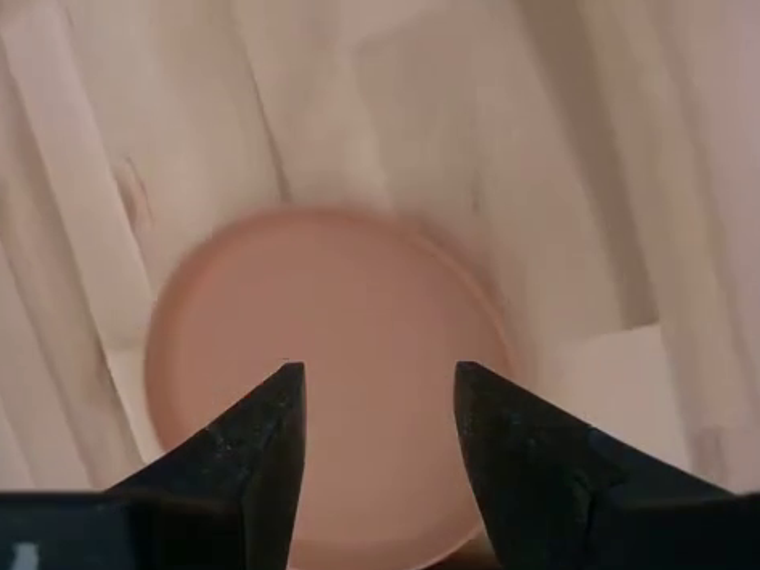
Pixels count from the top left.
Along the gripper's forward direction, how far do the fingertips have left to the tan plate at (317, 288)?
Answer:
6.1 inches forward.
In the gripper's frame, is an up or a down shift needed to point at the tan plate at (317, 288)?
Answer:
Move down.
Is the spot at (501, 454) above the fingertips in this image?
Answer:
No.
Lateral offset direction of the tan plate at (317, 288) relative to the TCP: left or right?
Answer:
Pretty sure it's left.
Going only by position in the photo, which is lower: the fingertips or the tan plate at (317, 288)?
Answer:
In the photo, the fingertips appear lower than the tan plate at (317, 288).
